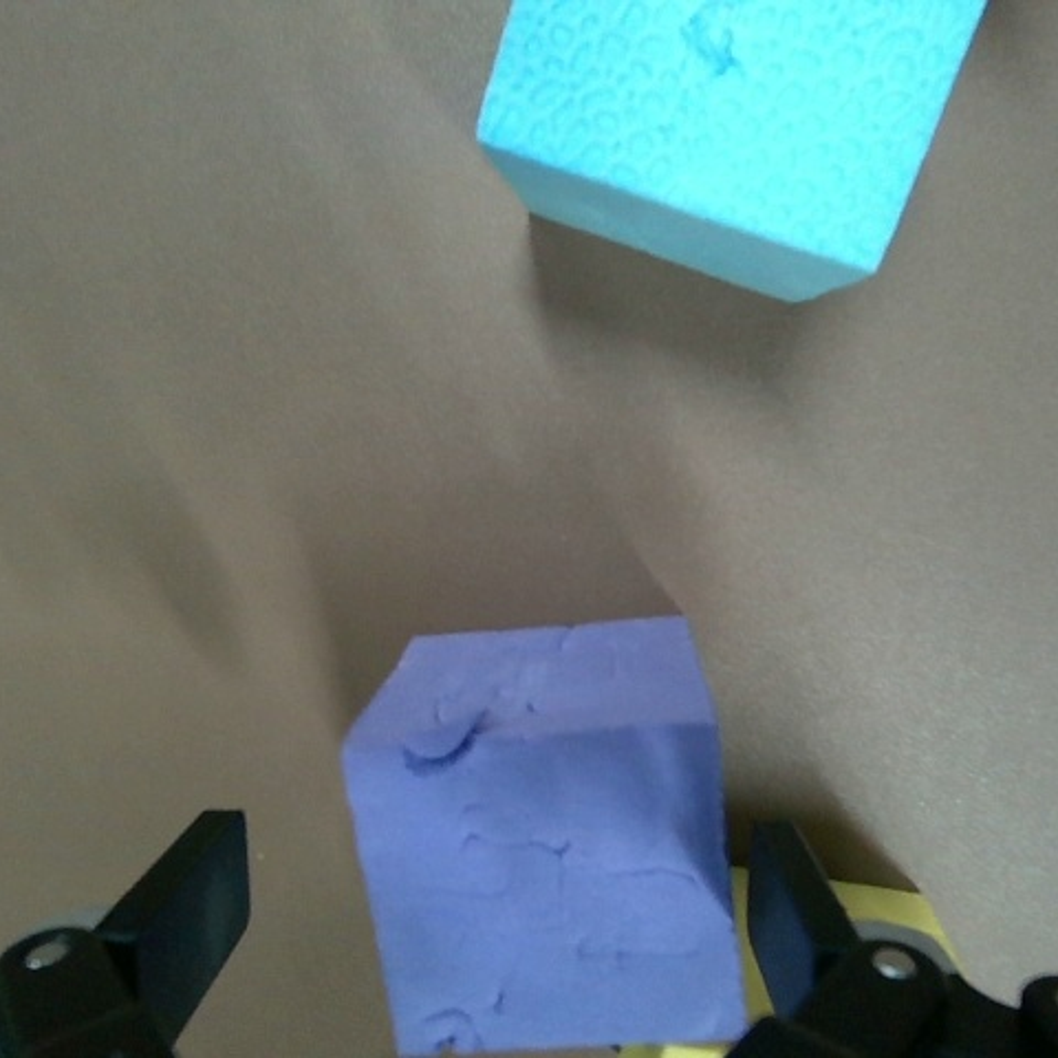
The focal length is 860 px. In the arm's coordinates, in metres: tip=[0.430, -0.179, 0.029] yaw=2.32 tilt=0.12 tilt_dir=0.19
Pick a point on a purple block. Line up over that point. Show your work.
Purple block: at (549, 849)
Going straight down, the gripper lands at: (499, 861)
Offset right in the image ≈ 0.011 m
Offset up in the image ≈ 0.017 m
Image right, in the arm's axes = (cos(yaw), sin(yaw)) = (cos(2.32), sin(2.32)) = (-0.681, 0.732)
Image up, in the arm's axes = (-sin(yaw), cos(yaw)) = (-0.732, -0.681)
Move = offset right × image right + offset up × image up = 0.011 × (-0.681, 0.732) + 0.017 × (-0.732, -0.681) = (-0.020, -0.004) m
Target = tip + move = (0.430, -0.179) + (-0.020, -0.004) = (0.410, -0.183) m
Length of the move = √((-0.020)² + (-0.004)²) = 0.02040 m
Lined up before moving (within 0.02 m)? 0.02040 ≥ 0.02, so no
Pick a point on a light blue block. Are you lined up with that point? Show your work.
Light blue block: at (737, 122)
Going straight down, the gripper lands at: (499, 861)
Offset right in the image ≈ 0.038 m
Offset up in the image ≈ 0.124 m
Image right, in the arm's axes = (cos(yaw), sin(yaw)) = (cos(2.32), sin(2.32)) = (-0.681, 0.732)
Image up, in the arm's axes = (-sin(yaw), cos(yaw)) = (-0.732, -0.681)
Move = offset right × image right + offset up × image up = 0.038 × (-0.681, 0.732) + 0.124 × (-0.732, -0.681) = (-0.117, -0.057) m
Target = tip + move = (0.430, -0.179) + (-0.117, -0.057) = (0.313, -0.236) m
Length of the move = √((-0.117)² + (-0.057)²) = 0.130 m
Lined up (within 0.02 m)? 0.130 ≥ 0.02, so no
